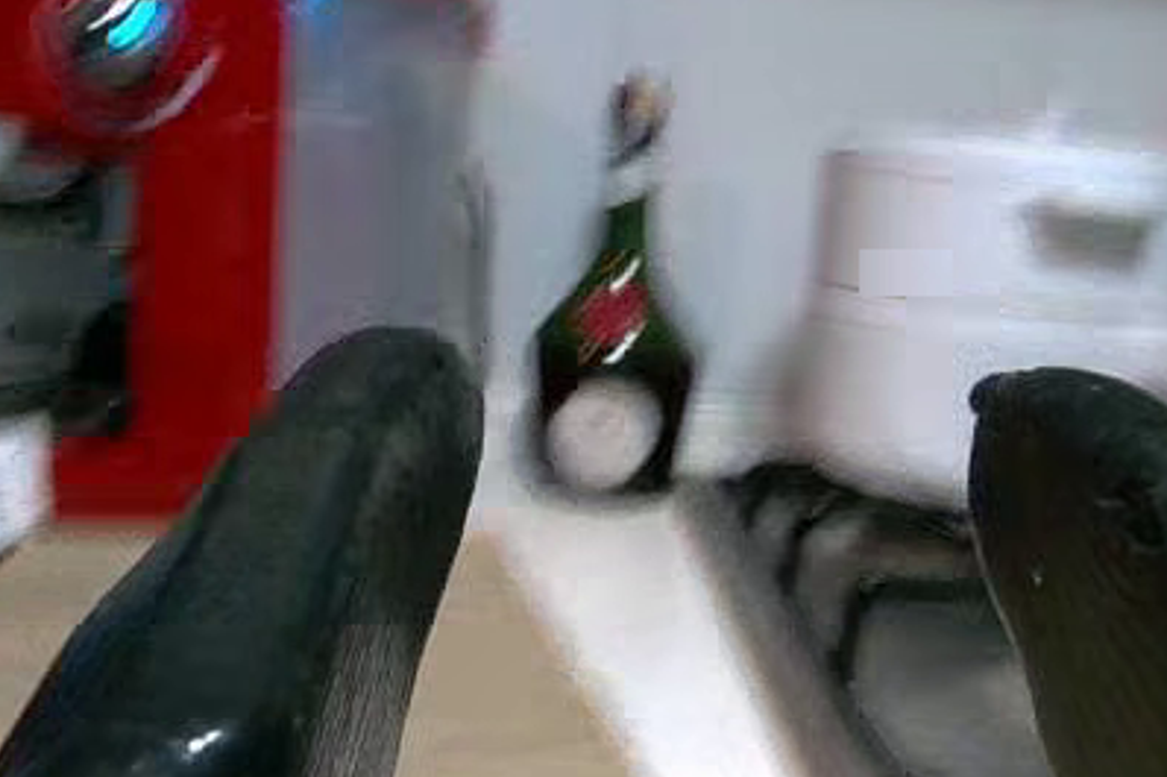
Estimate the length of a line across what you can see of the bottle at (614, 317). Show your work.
Actual size ≈ 23.0 cm
Opposite edges: (614, 95), (614, 494)
Size in pixels = 494 - 95 = 399 px
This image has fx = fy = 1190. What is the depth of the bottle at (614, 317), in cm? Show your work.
Depth = focal length × actual size / size in pixels = 1190 × 23.0 / 399 = 68.6 cm
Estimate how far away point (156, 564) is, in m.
0.06
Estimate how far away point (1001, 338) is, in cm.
53.9
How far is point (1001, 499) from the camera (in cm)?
9.7
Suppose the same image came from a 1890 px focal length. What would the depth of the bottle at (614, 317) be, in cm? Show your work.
Depth = focal length × actual size / size in pixels = 1890 × 23.0 / 399 = 108.9 cm
